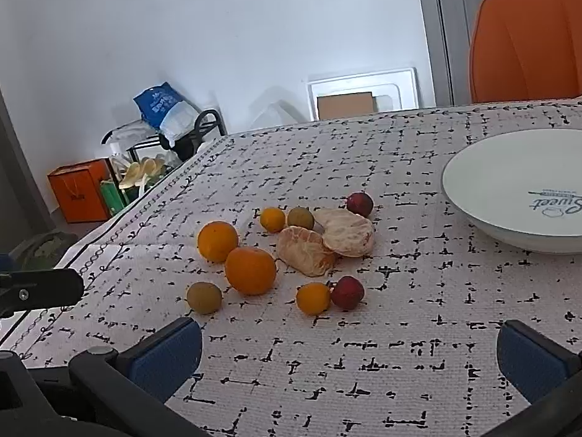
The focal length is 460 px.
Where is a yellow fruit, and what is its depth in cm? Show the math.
Pixel: (218, 237)
Edge pixels: (203, 256), (230, 224)
Apparent size = √((230 − 203)² + (256 − 224)²) = 42 px
Real size ≈ 3.9 cm
Distance from the camera = focal length × real size / apparent size = 460 × 3.9 / 42 = 42.7 cm
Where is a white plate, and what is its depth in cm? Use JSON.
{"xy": [538, 189], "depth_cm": 41.0}
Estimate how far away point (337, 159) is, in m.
0.573
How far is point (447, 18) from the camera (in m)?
1.701
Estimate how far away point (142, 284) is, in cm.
40.7
